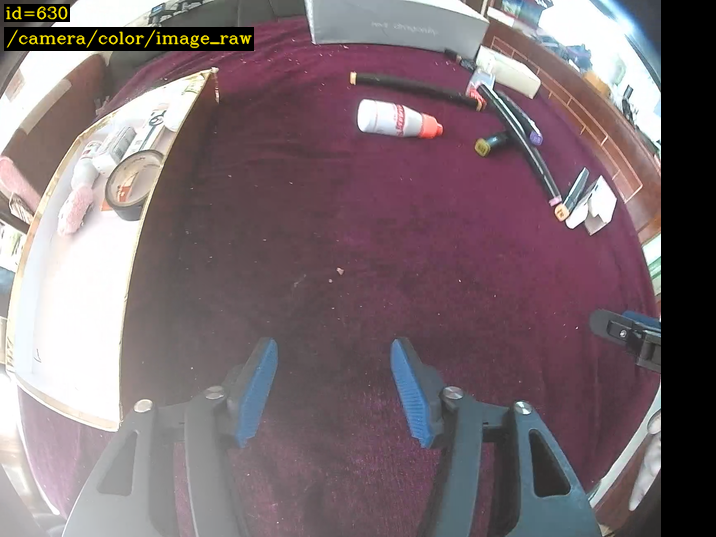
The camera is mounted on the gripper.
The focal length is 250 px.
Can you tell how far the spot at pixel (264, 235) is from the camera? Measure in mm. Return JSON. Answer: {"estimate_mm": 148}
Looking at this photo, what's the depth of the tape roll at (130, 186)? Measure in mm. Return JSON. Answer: {"estimate_mm": 149}
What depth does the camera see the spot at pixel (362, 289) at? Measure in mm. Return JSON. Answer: {"estimate_mm": 135}
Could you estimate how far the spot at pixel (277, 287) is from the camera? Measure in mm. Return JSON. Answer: {"estimate_mm": 136}
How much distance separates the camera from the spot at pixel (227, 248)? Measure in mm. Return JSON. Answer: {"estimate_mm": 145}
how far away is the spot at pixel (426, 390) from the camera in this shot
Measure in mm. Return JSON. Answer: {"estimate_mm": 76}
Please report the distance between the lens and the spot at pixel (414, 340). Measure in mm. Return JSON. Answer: {"estimate_mm": 125}
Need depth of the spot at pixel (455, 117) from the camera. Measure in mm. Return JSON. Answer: {"estimate_mm": 193}
